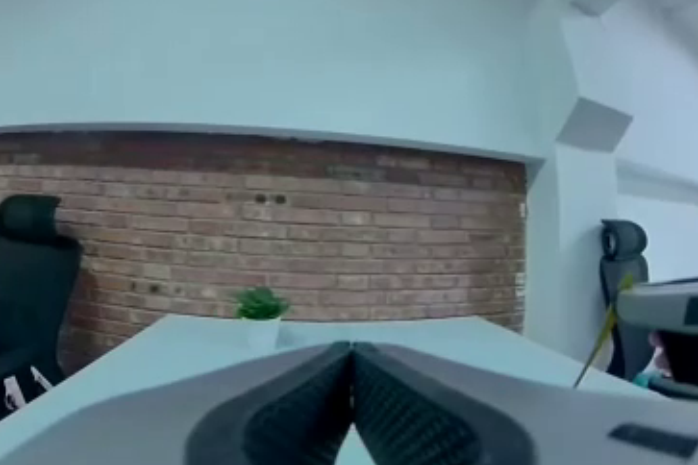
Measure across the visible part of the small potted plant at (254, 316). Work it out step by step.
Actual span ≈ 12.0 cm
Edge pixels: (236, 310), (280, 325)
Span in pixels = √((280 − 236)² + (325 − 310)²) = 46 px
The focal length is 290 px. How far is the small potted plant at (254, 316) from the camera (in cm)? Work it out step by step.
Distance from the camera = focal length × actual span / span in pixels = 290 × 12.0 / 46 = 75.7 cm
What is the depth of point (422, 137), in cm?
100.2
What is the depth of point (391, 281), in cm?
106.2
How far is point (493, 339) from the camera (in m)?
0.82
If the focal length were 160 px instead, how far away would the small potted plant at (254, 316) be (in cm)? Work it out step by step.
Distance from the camera = focal length × actual span / span in pixels = 160 × 12.0 / 46 = 41.7 cm
